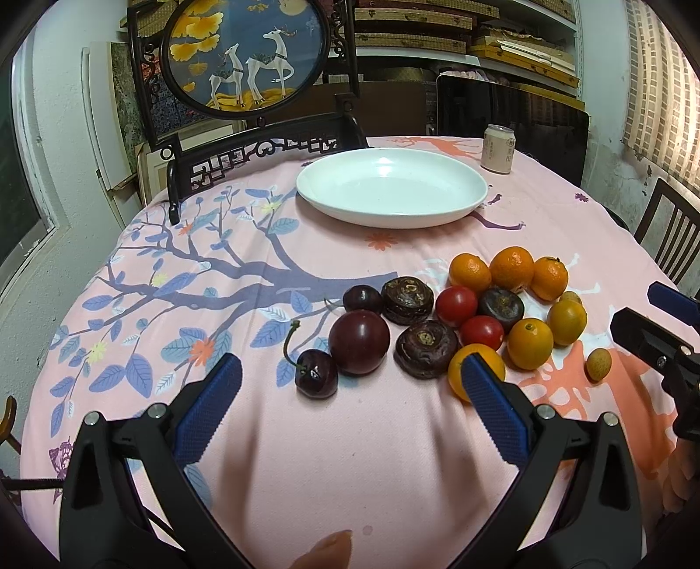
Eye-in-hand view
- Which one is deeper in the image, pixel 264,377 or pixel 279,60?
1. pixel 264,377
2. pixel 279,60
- 2
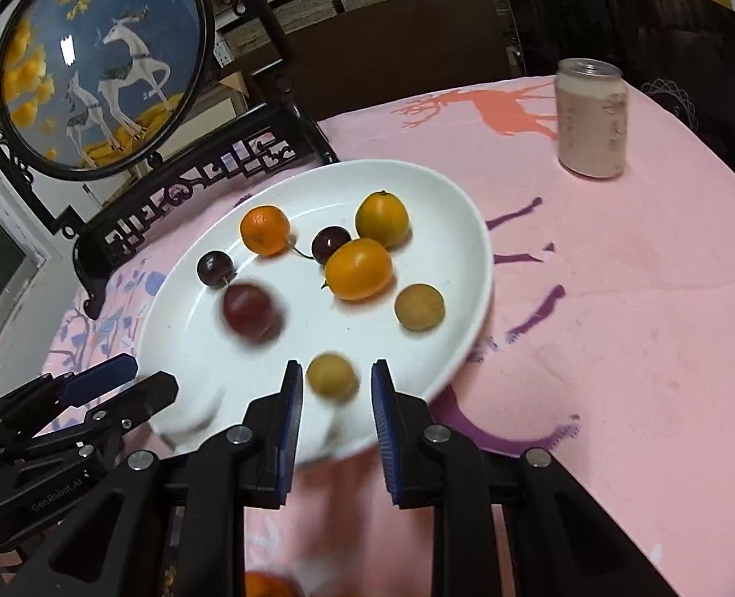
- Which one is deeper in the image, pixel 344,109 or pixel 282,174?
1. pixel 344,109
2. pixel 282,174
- 1
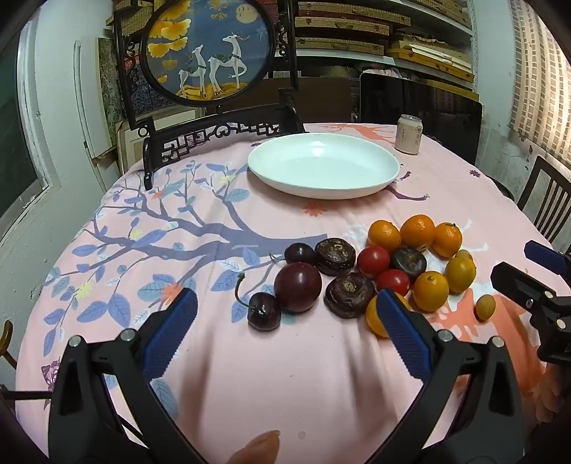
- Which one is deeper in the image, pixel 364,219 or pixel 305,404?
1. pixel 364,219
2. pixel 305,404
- 1
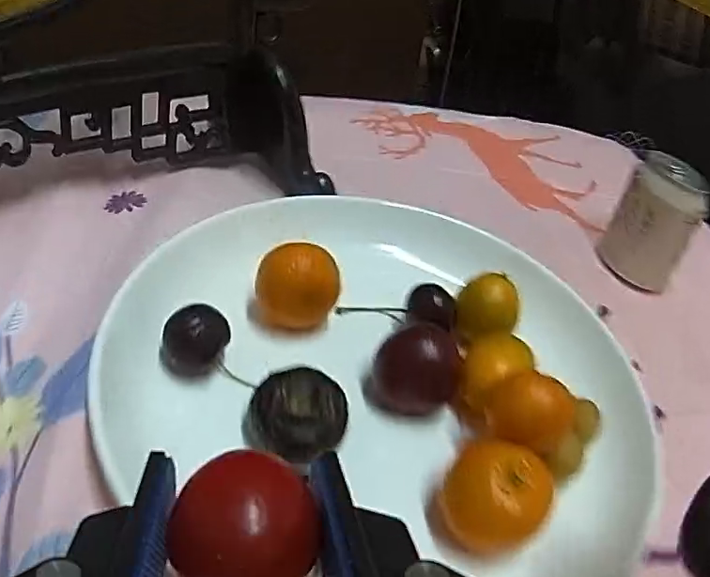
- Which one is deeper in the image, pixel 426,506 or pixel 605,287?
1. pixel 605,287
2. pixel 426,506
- 1
